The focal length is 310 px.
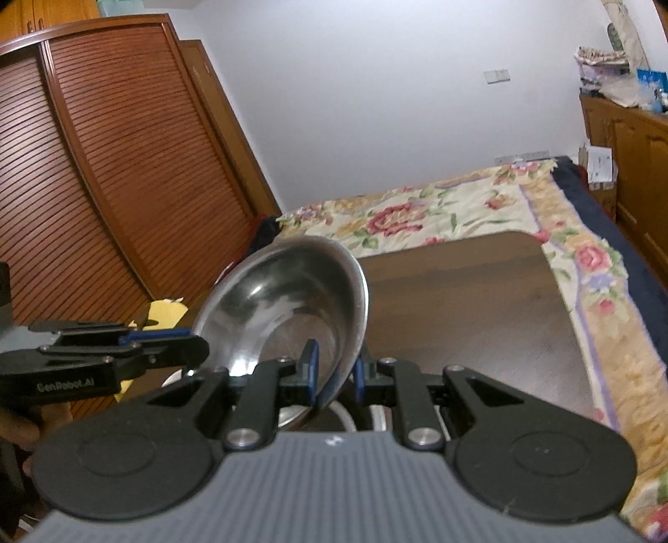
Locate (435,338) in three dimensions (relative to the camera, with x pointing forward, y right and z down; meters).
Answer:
(0.312, 0.105, 0.068)

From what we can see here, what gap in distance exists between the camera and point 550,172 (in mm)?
1029

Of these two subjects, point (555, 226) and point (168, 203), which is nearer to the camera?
point (555, 226)

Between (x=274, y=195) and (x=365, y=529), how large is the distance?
2.712 meters

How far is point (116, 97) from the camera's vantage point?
2.767ft

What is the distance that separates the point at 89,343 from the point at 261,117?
2438 mm

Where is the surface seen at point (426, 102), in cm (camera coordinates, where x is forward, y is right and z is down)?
(177.9, 60.3, -114.8)

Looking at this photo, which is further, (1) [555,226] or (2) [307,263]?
(1) [555,226]

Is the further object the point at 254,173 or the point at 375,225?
the point at 254,173

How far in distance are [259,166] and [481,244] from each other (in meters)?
2.381

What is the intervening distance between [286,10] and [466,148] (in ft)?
5.390

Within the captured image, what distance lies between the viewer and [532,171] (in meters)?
1.097

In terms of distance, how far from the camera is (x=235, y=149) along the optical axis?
2205mm

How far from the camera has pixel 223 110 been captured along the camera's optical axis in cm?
210.0

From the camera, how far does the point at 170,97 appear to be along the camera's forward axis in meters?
1.101

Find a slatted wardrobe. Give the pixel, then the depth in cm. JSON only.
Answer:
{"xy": [105, 167], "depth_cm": 83.2}

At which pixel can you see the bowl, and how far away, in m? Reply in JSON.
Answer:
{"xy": [284, 309], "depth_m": 0.204}

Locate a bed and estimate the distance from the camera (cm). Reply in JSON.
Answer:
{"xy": [439, 209], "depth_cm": 119.1}

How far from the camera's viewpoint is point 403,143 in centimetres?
200.7

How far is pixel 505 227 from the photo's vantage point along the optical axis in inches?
35.31
